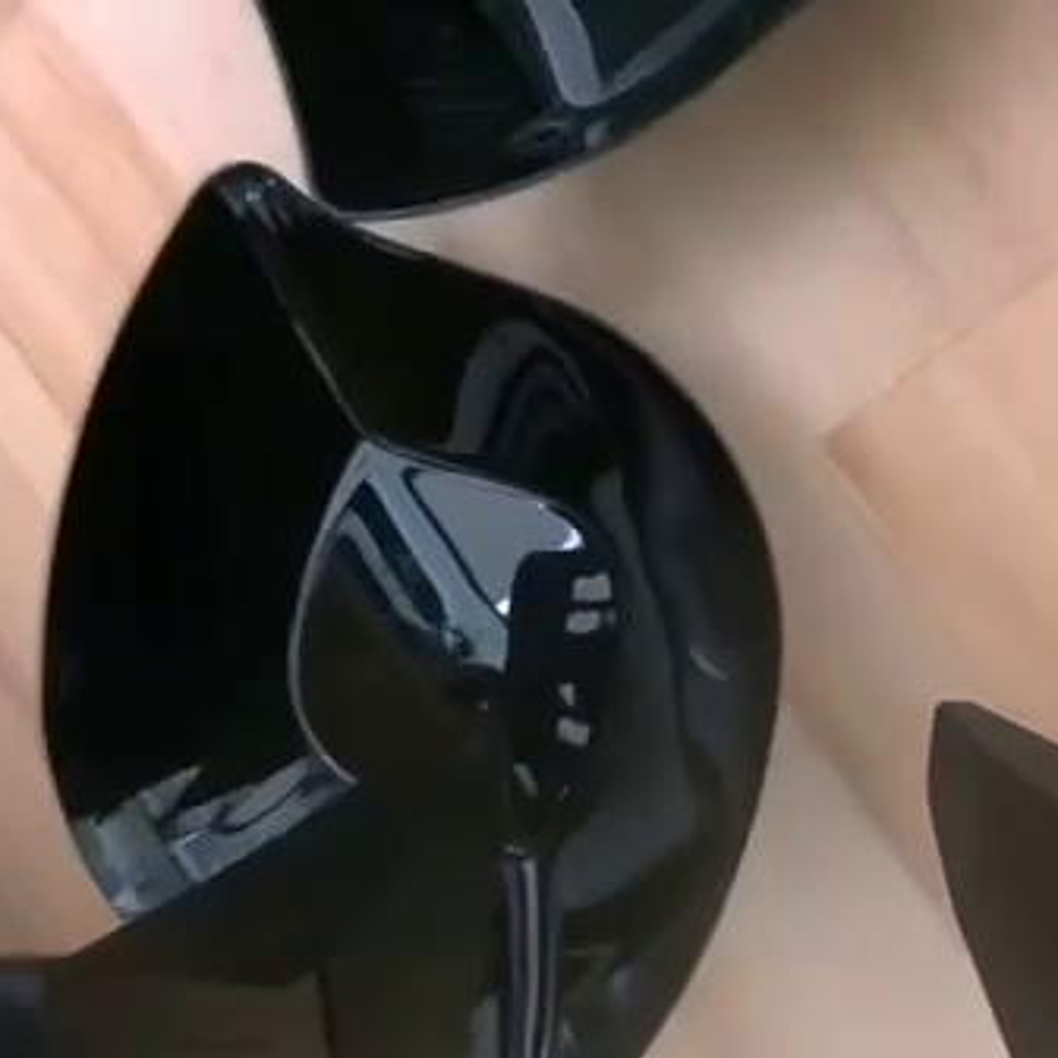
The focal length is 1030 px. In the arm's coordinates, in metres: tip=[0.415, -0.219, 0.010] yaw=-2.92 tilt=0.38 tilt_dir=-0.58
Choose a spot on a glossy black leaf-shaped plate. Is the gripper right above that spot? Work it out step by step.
Glossy black leaf-shaped plate: at (524, 540)
Going straight down, the gripper lands at: (730, 750)
Error right in the image ≈ -0.020 m
Error up in the image ≈ 0.023 m
Image right, in the arm's axes = (cos(yaw), sin(yaw)) = (cos(-2.92), sin(-2.92)) = (-0.976, -0.220)
Image up, in the arm's axes = (-sin(yaw), cos(yaw)) = (0.220, -0.976)
Move = error right × image right + error up × image up = -0.020 × (-0.976, -0.220) + 0.023 × (0.220, -0.976) = (0.025, -0.018) m
Target = tip + move = (0.415, -0.219) + (0.025, -0.018) = (0.440, -0.237) m
Length of the move = √(0.025² + (-0.018)²) = 0.031 m
Lined up (within 0.02 m)? 0.031 ≥ 0.02, so no
